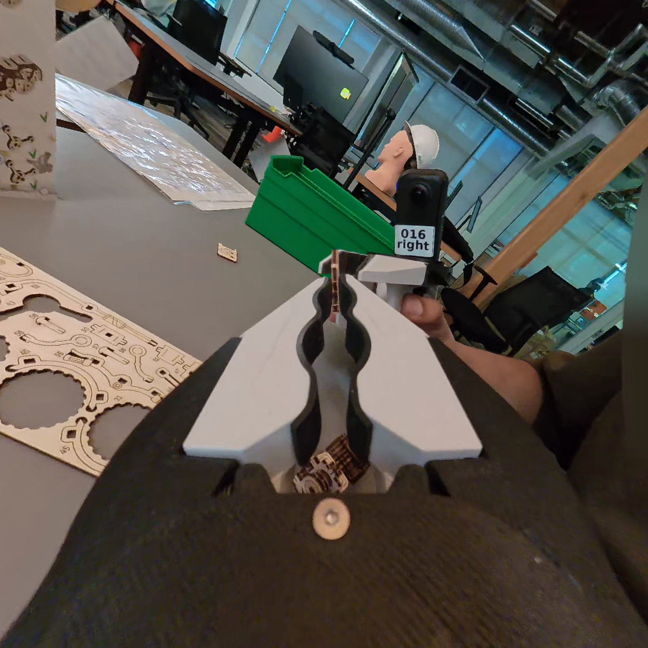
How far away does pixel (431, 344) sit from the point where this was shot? 9 cm.
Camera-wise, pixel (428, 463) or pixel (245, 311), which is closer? Pixel (428, 463).
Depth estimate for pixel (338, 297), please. 13 cm.
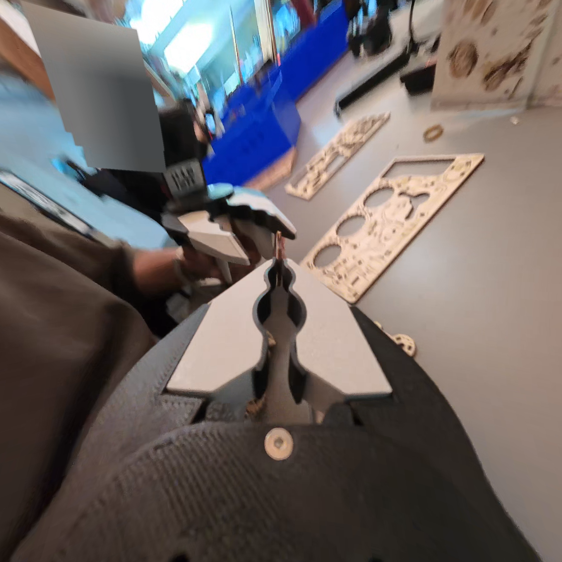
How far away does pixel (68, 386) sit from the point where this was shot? 22 cm.
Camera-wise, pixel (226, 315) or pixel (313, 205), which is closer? Pixel (226, 315).
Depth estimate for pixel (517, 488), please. 10 cm.
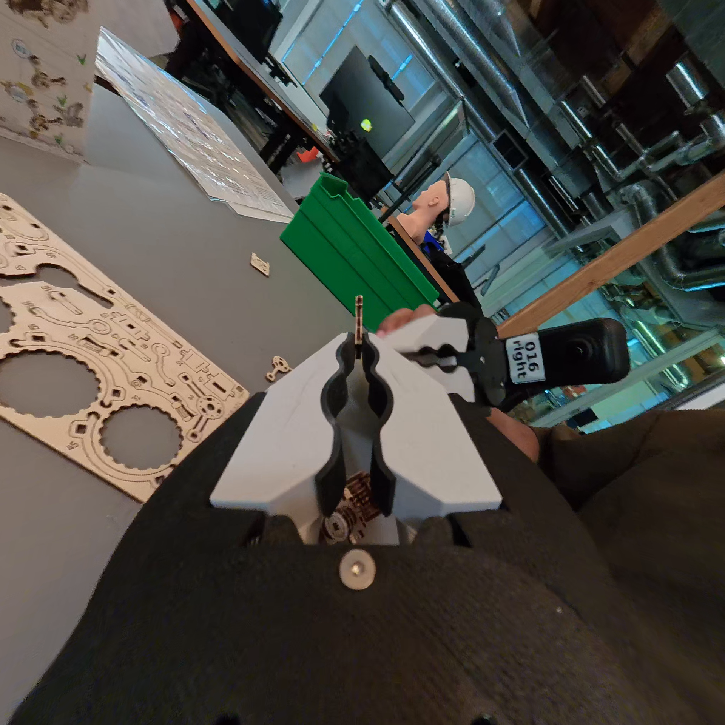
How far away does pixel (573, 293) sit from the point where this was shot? 243 cm.
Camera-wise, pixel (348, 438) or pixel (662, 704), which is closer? Pixel (662, 704).
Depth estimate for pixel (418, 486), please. 7 cm.
